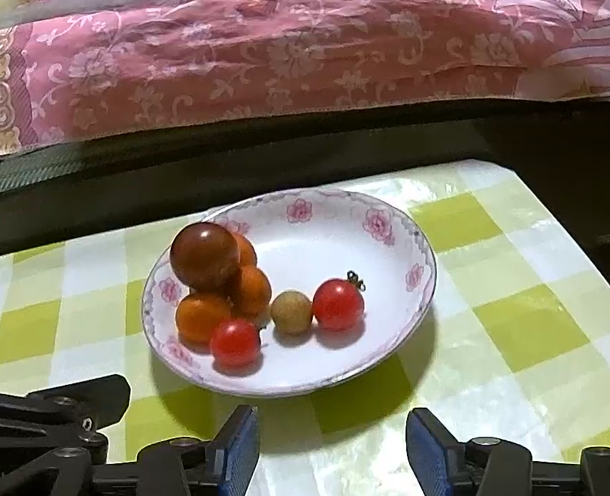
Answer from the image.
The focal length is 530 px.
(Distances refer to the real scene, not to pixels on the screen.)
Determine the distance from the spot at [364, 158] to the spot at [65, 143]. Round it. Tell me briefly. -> roughly 26 cm
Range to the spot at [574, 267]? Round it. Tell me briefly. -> About 32 cm from the camera.
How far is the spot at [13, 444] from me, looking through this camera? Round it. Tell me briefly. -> Estimated at 11 cm.
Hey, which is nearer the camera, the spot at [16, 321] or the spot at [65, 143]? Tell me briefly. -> Pretty sure it's the spot at [16, 321].
